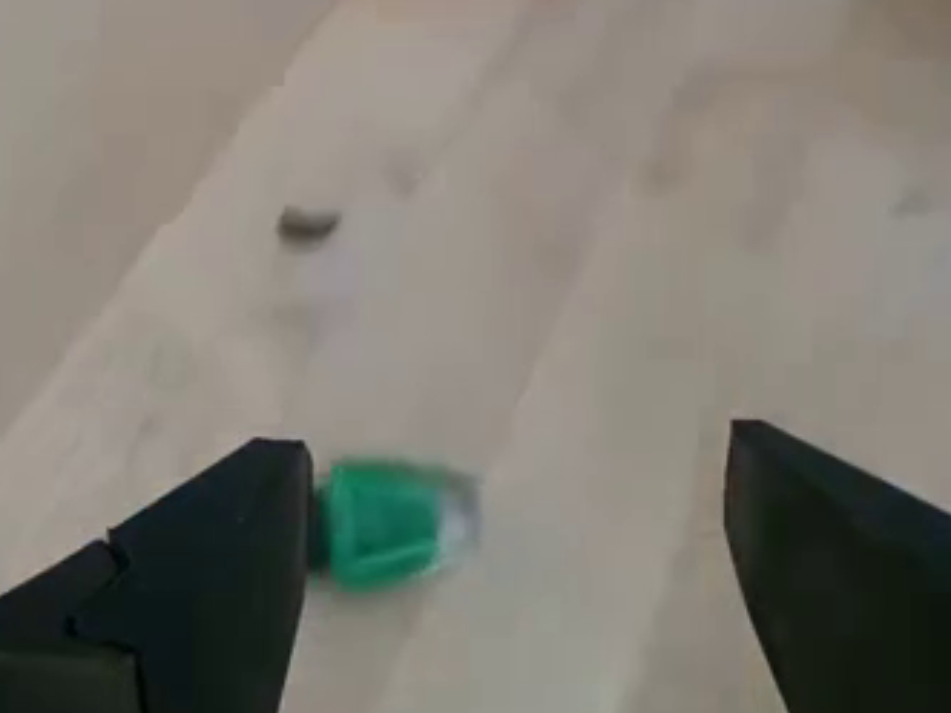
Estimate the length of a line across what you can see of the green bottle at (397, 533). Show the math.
True size ≈ 2.5 cm
Edges: (397, 461), (397, 585)
Apparent size = 585 − 461 = 124 px
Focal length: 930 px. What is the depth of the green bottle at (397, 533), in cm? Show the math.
Depth = focal length × true size ÷ apparent size = 930 × 2.5 ÷ 124 = 18.8 cm
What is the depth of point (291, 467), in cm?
9.1
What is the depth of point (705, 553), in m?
0.210
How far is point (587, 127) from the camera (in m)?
0.263
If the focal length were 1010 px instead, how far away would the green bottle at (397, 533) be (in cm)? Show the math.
Depth = focal length × true size ÷ apparent size = 1010 × 2.5 ÷ 124 = 20.4 cm
